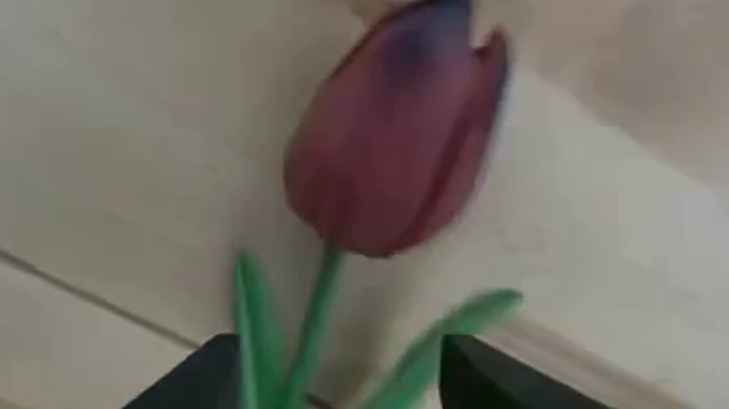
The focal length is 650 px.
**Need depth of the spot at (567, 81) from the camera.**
5.6 inches

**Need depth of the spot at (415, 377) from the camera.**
6.0 inches

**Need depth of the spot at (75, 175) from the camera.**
5.2 inches

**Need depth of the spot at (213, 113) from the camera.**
5.3 inches

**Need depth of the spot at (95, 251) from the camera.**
5.4 inches

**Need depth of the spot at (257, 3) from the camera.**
5.1 inches

